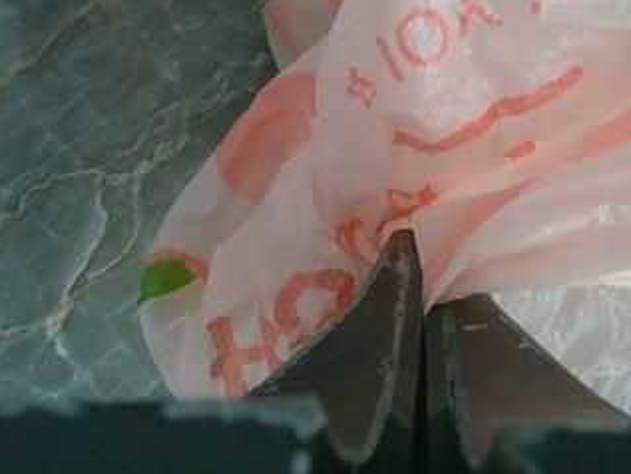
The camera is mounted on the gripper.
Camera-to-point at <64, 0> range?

21.5cm

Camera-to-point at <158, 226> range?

22.8cm

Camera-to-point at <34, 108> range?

21.5cm

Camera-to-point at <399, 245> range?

13.5cm

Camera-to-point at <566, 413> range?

7.6cm

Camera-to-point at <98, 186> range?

22.3cm

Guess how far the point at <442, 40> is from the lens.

14.9cm

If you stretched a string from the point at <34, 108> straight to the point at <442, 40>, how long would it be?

11.1cm

